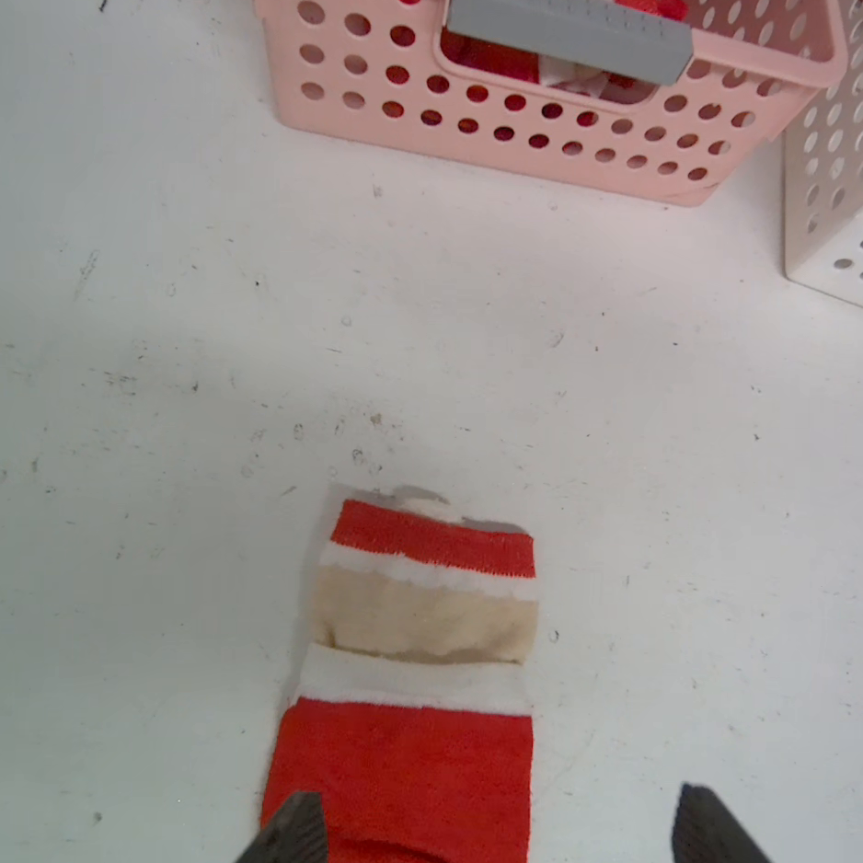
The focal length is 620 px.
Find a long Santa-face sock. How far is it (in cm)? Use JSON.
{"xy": [408, 726], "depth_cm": 19.6}
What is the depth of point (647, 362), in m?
0.27
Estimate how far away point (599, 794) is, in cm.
21.3
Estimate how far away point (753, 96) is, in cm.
22.7
